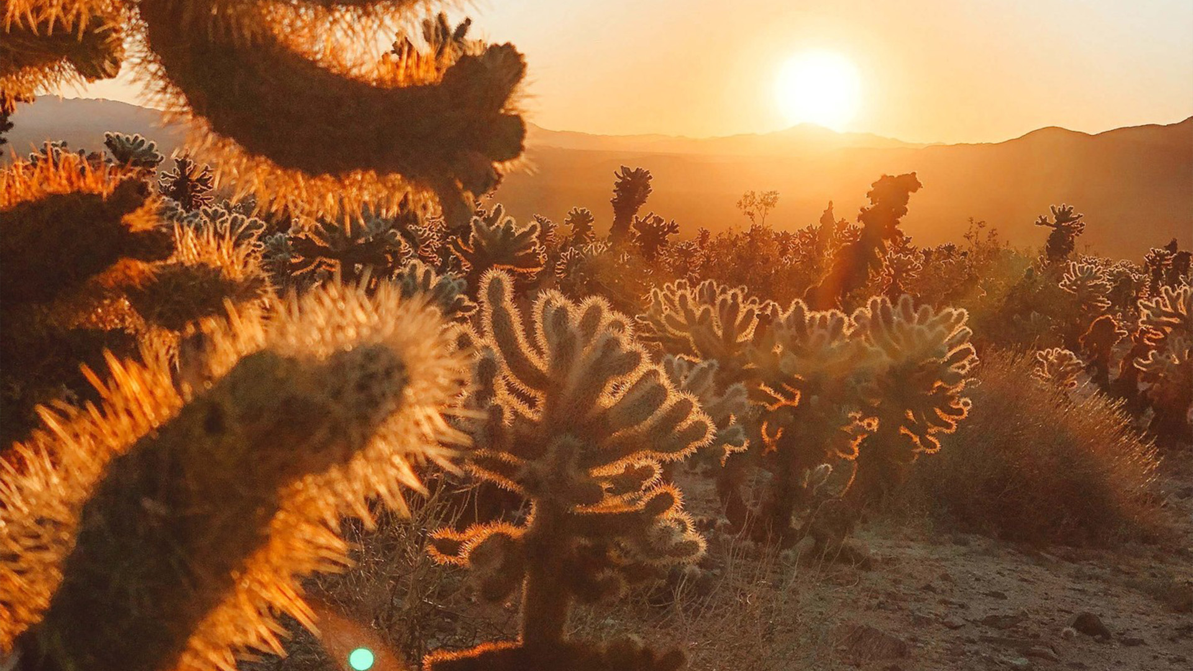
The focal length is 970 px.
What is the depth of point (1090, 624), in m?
5.328
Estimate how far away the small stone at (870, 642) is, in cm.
466.8
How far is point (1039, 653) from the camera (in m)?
4.961
